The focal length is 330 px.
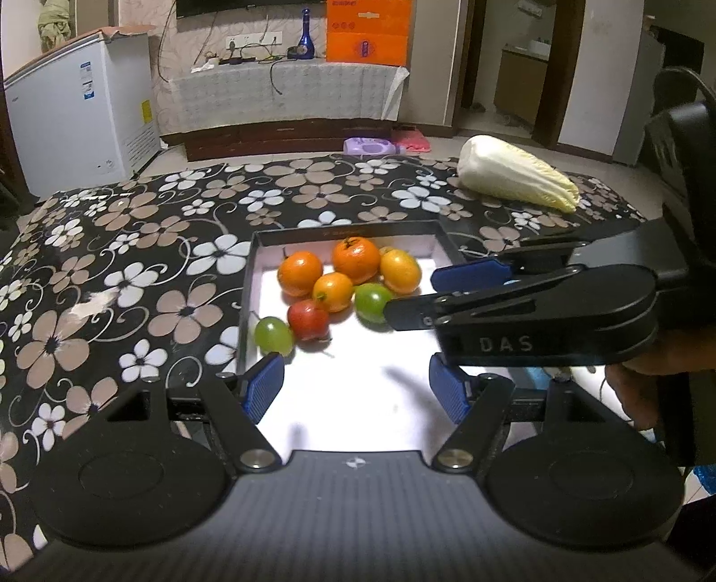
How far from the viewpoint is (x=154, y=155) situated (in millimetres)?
1763

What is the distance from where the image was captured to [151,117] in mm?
1587

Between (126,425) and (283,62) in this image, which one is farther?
(283,62)

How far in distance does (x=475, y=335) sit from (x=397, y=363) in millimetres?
127

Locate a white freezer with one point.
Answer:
(81, 112)

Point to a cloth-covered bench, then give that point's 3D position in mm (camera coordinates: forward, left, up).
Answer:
(287, 94), at (1480, 357, 945)

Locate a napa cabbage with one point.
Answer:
(515, 179)

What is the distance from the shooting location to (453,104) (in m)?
1.981

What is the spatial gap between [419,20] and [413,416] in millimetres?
2185

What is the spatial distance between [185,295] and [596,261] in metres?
0.312

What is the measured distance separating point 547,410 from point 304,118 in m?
1.782

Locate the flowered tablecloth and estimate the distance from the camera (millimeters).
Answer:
(134,251), 326 millimeters

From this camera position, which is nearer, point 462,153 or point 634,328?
point 634,328

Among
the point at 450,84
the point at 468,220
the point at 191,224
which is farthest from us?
the point at 450,84

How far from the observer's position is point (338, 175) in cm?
47.6

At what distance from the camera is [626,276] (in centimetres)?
9.3

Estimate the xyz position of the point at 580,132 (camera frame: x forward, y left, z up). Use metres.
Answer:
(2.204, -1.925, 1.288)

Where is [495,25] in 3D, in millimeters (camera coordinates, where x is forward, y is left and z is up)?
(2440, -1398, 2605)

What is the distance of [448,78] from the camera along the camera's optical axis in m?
1.850

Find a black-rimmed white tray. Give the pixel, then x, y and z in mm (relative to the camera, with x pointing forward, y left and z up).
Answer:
[251,287], at (251, 83, -4)

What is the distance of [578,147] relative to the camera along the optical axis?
2.300m

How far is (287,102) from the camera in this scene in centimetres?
150.7
